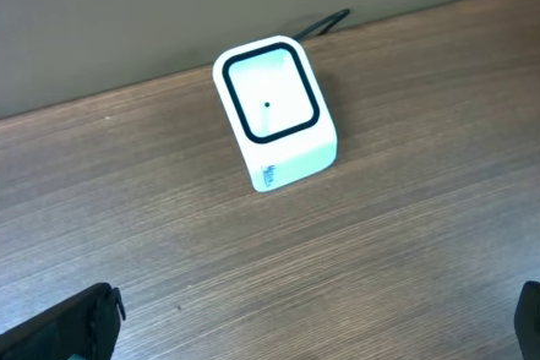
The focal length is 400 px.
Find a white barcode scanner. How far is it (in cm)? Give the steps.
Location: (262, 71)
Edge pixels: (251, 42), (302, 178)
Span in the image = sqrt((302 - 251)^2 + (178 - 42)^2) = 145 px
True span ≈ 13.9 cm
Distance = focal length * true span / span in the image = 400 * 13.9 / 145 = 38.3 cm
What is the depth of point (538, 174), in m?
0.44
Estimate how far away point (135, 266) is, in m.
0.37
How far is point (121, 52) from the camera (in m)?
0.42
